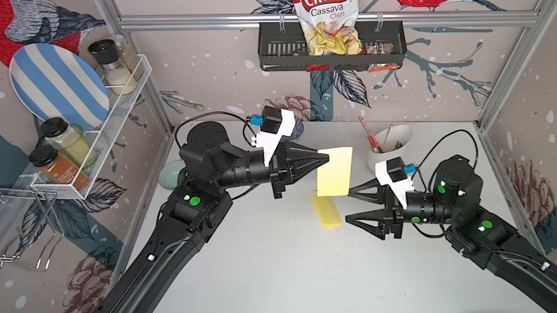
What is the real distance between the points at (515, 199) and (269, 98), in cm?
90.3
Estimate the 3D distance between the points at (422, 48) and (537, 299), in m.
0.803
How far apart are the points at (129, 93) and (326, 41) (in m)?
0.538
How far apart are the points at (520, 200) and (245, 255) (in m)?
0.888
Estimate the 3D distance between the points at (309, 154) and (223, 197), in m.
0.154
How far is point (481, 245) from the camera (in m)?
0.522
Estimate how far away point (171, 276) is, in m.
0.461
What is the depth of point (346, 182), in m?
0.615
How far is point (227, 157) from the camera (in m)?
0.504
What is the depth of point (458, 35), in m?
1.042
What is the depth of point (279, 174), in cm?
51.5
